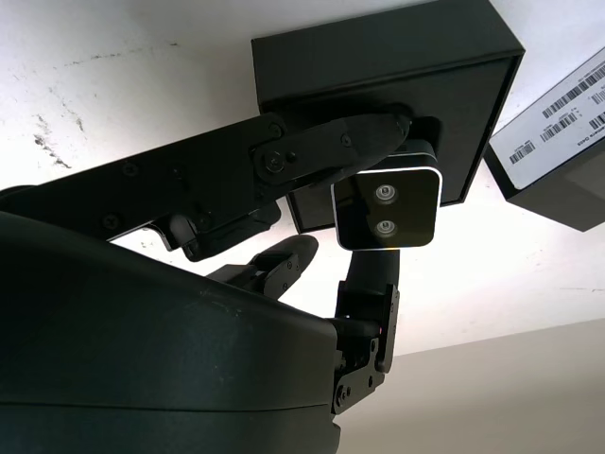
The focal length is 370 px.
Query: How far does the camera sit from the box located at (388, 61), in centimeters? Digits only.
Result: 12.0
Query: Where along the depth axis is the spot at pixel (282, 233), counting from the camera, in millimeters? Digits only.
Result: 248
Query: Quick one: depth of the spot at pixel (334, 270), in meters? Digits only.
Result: 0.319
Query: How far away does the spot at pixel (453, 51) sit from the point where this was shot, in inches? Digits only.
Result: 4.6
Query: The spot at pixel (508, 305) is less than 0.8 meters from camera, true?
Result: yes
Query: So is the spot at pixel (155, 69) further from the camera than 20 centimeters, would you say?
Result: no
